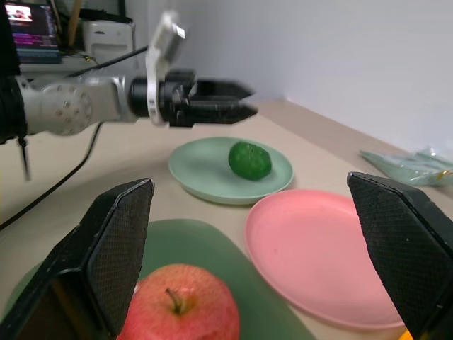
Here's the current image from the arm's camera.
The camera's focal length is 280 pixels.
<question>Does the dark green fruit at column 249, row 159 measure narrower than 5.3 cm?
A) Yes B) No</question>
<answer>B</answer>
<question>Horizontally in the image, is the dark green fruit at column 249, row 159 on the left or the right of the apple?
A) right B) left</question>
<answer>A</answer>
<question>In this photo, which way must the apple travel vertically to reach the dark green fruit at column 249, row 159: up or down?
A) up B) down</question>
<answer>A</answer>
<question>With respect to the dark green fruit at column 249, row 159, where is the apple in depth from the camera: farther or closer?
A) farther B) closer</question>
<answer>B</answer>
